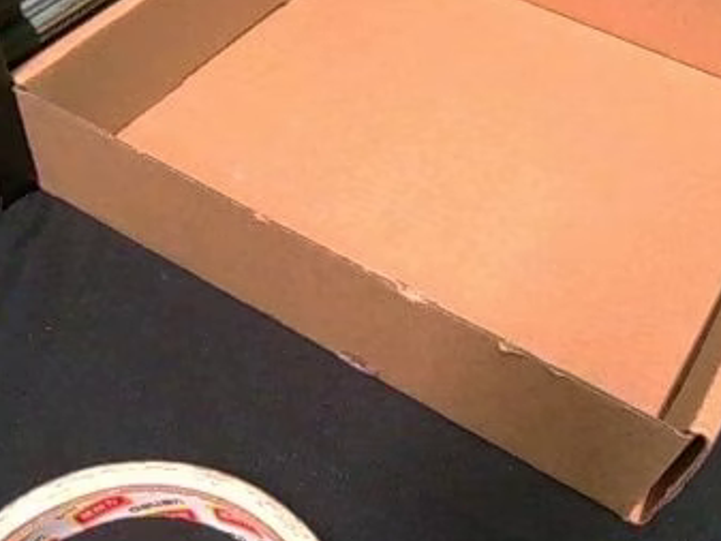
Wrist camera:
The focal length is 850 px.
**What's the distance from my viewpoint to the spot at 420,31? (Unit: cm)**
Roughly 32.9 cm.

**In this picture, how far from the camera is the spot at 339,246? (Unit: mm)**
Somewhere near 250 mm.

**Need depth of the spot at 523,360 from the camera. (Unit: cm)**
The camera is 18.4 cm from the spot at 523,360.

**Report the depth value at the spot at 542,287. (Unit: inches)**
That's 9.7 in.

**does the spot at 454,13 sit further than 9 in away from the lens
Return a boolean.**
True

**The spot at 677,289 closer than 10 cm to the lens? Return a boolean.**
False

